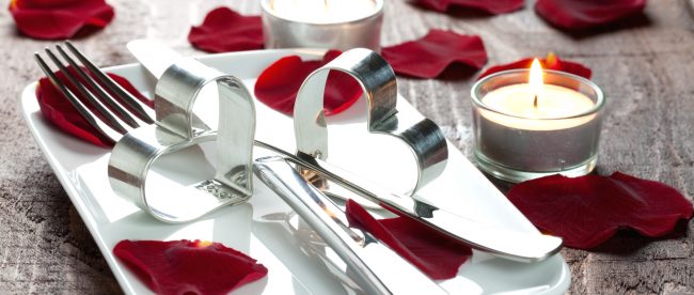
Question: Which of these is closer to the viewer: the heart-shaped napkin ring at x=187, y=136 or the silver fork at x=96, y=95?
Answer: That's the heart-shaped napkin ring.

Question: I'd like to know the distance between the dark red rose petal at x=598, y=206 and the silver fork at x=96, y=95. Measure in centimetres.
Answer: About 20.0 cm apart.

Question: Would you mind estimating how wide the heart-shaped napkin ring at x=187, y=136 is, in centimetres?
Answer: Around 5.4 cm, I'd say.

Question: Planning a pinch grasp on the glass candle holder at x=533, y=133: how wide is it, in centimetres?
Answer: roughly 4.9 cm

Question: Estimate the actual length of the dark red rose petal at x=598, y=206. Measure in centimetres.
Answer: It comes to about 6.6 cm.

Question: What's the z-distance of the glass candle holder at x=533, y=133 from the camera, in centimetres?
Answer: Somewhere near 52.4 cm.

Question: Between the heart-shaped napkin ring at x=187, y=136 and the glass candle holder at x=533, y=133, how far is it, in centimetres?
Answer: Roughly 13.6 cm in a straight line.

